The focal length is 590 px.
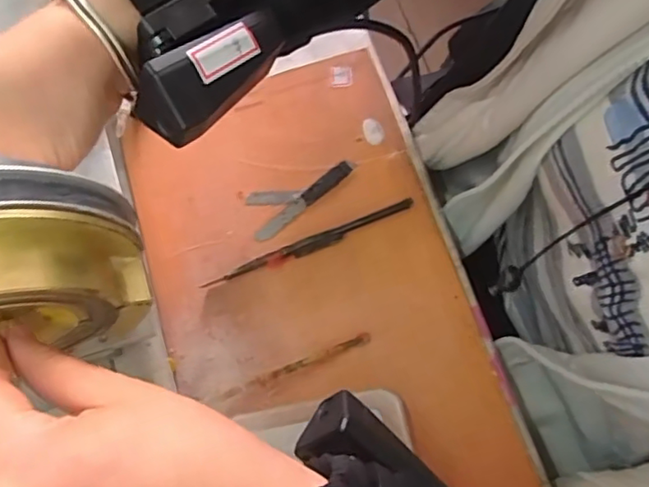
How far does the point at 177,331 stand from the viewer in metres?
0.364

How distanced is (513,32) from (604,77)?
0.079 meters

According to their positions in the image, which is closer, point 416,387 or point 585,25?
point 585,25

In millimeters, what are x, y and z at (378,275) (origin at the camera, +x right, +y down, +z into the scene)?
(32, 21, 383)

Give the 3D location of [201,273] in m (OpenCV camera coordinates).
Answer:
(-0.081, 0.020, 0.378)

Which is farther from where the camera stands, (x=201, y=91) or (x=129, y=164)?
(x=129, y=164)

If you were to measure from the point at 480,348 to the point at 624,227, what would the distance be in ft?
0.422

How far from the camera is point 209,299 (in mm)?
372

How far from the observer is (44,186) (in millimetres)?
197

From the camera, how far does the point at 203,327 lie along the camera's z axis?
1.205 feet

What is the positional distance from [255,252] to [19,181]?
0.205 meters

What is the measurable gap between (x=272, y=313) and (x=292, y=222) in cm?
6.3

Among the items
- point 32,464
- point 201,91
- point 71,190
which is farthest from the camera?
point 201,91

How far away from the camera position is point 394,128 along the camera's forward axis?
41.9cm

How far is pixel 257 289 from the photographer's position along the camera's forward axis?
0.376m

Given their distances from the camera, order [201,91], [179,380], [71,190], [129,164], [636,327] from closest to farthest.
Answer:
[71,190]
[201,91]
[636,327]
[179,380]
[129,164]

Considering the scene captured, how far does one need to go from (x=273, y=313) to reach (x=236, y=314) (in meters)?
0.024

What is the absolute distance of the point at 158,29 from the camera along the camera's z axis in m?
0.239

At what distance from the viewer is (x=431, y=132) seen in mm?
409

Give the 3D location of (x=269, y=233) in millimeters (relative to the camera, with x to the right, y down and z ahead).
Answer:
(-37, -6, 390)

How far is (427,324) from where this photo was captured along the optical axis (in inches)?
14.67

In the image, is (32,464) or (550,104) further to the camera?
(550,104)

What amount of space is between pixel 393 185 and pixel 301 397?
15.0cm
